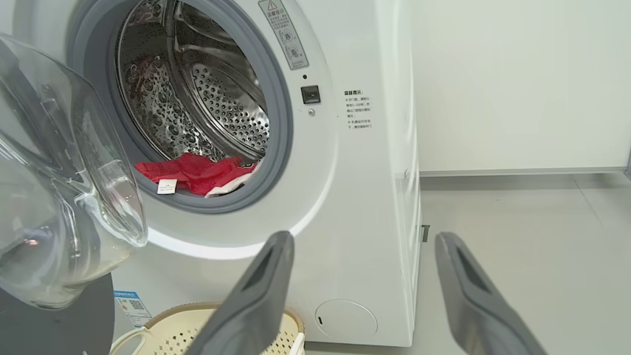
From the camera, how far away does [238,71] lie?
2.397 feet

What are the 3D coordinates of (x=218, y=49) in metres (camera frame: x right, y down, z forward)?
(-0.180, -0.235, 0.719)

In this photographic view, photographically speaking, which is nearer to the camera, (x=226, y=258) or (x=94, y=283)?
(x=94, y=283)

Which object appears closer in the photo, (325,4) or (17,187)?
(17,187)

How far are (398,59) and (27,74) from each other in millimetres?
377

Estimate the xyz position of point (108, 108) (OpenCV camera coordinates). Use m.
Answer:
(-0.295, -0.096, 0.555)

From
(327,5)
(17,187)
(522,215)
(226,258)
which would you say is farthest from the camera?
(522,215)

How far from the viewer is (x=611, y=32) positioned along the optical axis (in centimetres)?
74.3

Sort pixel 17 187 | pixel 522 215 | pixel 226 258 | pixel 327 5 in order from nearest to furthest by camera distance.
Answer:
pixel 17 187 → pixel 327 5 → pixel 226 258 → pixel 522 215

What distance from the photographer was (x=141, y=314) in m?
0.682

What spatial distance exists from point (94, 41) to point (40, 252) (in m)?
0.322

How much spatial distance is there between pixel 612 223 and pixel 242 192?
788 mm

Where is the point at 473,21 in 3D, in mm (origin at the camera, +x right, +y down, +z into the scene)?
(345, -343, 807)

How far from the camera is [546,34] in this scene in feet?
2.553

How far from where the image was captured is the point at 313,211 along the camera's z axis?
473 millimetres

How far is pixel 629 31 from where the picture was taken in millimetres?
734

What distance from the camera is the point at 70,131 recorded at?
0.348 m

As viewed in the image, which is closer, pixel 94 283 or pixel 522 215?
pixel 94 283

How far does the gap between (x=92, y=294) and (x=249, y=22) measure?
1.034ft

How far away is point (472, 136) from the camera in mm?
912

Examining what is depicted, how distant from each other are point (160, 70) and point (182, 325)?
44.8 cm

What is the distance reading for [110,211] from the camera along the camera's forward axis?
0.345m

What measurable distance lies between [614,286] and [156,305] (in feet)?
2.650
